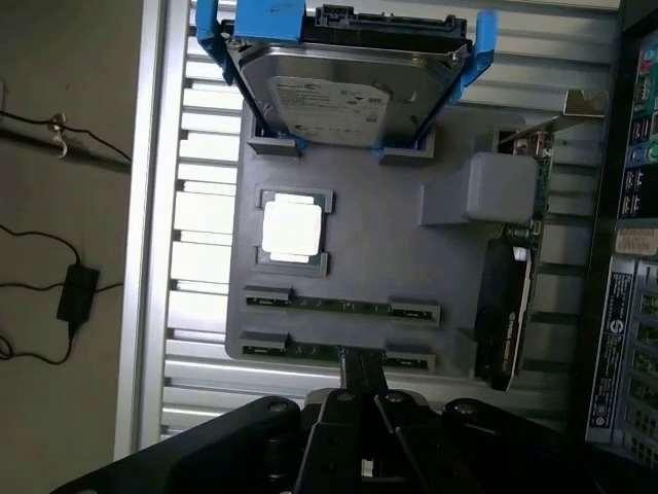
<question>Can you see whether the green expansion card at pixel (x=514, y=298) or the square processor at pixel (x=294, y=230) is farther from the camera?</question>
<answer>The square processor</answer>
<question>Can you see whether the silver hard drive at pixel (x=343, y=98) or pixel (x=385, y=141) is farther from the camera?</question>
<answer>Pixel (x=385, y=141)</answer>
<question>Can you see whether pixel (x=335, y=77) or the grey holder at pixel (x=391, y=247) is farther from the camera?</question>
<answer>The grey holder at pixel (x=391, y=247)</answer>
